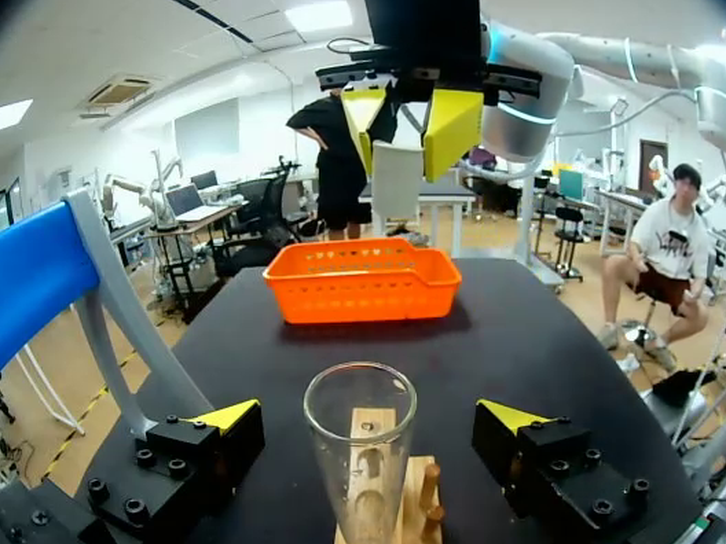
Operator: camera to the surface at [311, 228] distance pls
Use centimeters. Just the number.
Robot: 197.5
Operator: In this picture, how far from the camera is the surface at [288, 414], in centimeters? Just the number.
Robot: 28.4
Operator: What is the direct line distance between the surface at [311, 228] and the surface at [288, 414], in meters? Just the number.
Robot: 1.771
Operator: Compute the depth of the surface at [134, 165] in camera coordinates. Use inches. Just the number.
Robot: 153.0
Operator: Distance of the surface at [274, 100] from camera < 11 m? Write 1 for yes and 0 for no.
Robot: 1
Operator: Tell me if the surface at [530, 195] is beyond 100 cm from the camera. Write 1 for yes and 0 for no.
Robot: 1
